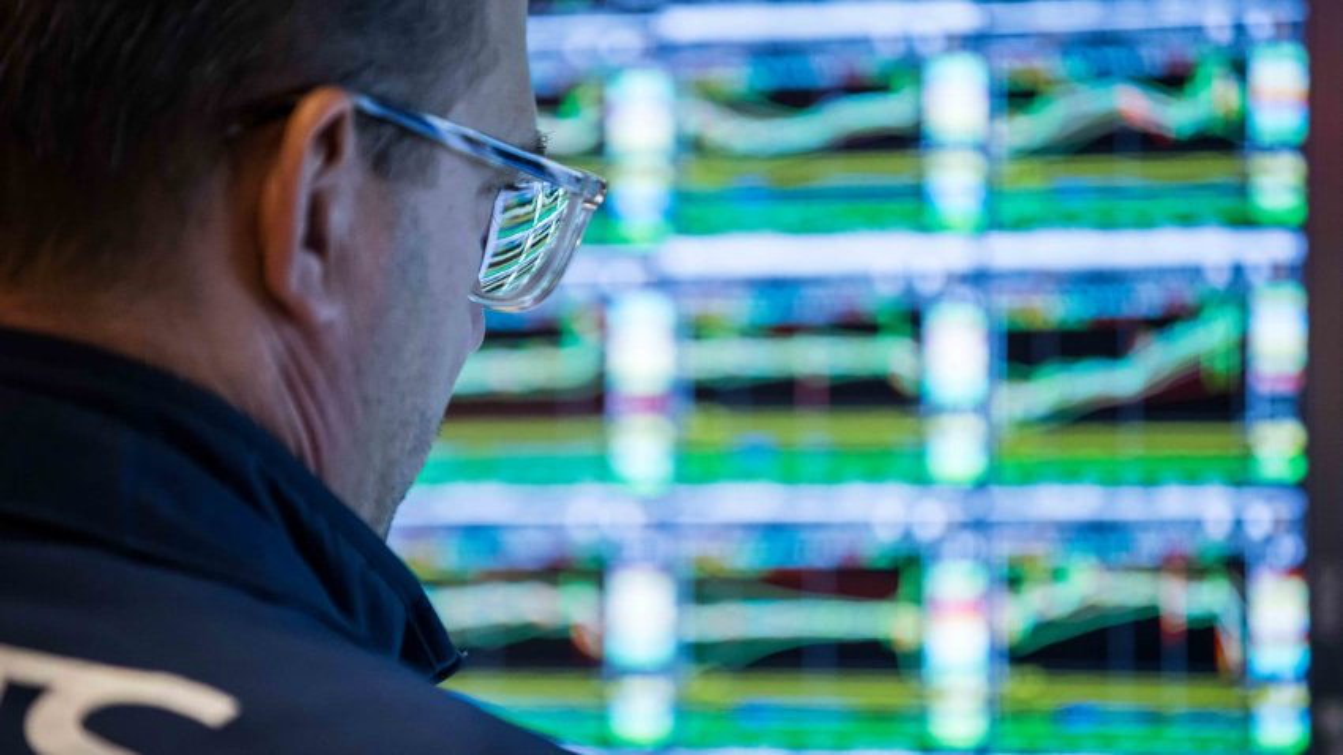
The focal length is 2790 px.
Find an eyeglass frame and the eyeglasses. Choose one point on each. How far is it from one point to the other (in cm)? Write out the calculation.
Eyeglass frame: at (470, 149), depth ≈ 76.0 cm
Eyeglasses: at (519, 209), depth ≈ 81.4 cm
Gap in the image plane ≈ 1.7 cm
Depth gap = 81.4 − 76.0 = 5.4 cm
Total distance = √(gap in the image plane² + depth gap²) = √(1.7² + 5.4²) = 5.7 cm
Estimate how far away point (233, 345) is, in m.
0.706
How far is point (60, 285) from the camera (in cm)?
69.3
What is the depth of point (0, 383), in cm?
67.6
